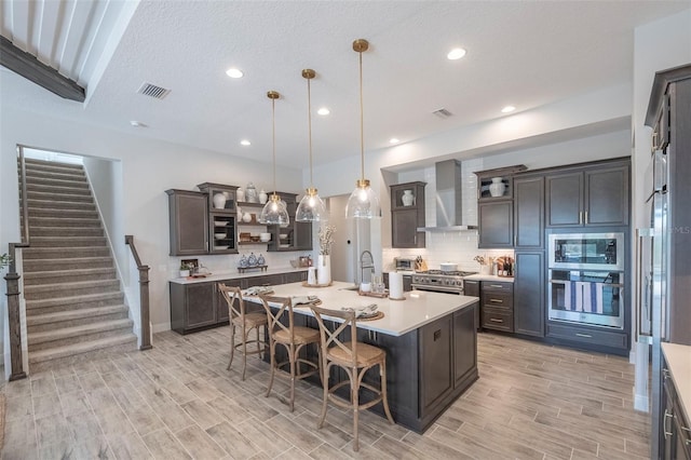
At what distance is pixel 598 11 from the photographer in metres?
2.33

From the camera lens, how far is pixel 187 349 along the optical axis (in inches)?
169

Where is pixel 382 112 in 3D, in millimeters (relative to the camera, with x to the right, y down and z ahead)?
(484, -1522, 4145)

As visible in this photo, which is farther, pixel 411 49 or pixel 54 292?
pixel 54 292

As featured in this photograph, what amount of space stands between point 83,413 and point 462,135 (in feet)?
17.7

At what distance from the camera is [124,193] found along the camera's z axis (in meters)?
4.89

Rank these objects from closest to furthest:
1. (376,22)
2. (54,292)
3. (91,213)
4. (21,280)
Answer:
(376,22) < (21,280) < (54,292) < (91,213)

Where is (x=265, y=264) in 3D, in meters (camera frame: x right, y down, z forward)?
(-1.63, 0.69, 6.45)

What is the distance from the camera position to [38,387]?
322 cm

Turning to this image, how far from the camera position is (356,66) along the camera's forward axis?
3.01 metres

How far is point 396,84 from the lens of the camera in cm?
336

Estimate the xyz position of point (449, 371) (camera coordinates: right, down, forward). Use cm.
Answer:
(91, 125, 280)

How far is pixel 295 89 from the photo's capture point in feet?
11.3

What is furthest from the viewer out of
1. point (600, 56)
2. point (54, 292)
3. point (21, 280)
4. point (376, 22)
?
point (54, 292)

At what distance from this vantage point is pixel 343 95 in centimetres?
362

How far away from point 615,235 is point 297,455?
164 inches

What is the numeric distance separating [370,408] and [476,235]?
11.8 ft

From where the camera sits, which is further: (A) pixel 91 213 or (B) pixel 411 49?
(A) pixel 91 213

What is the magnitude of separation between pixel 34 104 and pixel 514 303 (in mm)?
6721

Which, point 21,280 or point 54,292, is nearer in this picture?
point 21,280

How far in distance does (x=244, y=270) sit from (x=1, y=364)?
3290 mm

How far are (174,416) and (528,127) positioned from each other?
5007 millimetres

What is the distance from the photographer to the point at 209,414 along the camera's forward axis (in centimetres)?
271
